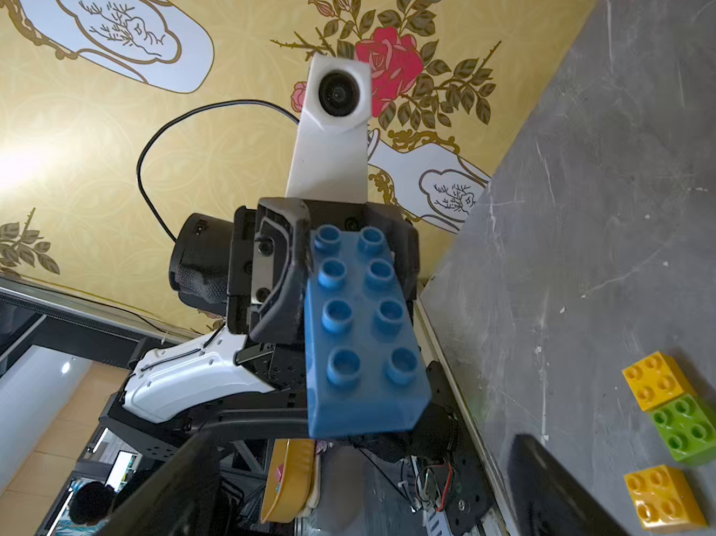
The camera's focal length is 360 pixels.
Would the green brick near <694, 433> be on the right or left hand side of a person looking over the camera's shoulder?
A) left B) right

B)

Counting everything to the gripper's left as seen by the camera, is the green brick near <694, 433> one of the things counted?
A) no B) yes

A)

